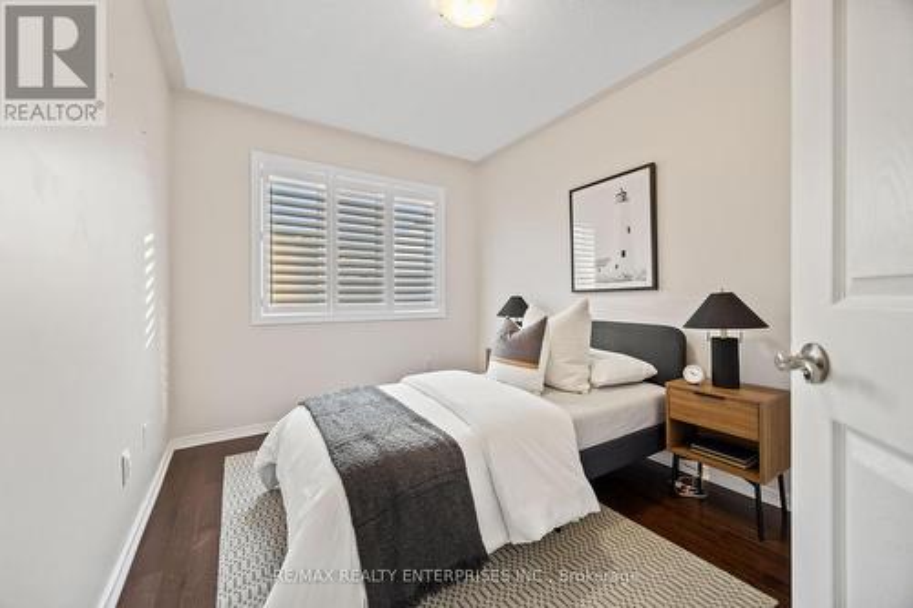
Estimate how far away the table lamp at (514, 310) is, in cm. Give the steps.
Endpoints: (519, 295), (508, 320)
Actual span: about 25.8 cm
Apparent span = sqrt((519 - 508)^2 + (320 - 295)^2) = 27 px
Focal length: about 370 px
Distance = focal length * actual span / apparent span = 370 * 25.8 / 27 = 353.6 cm
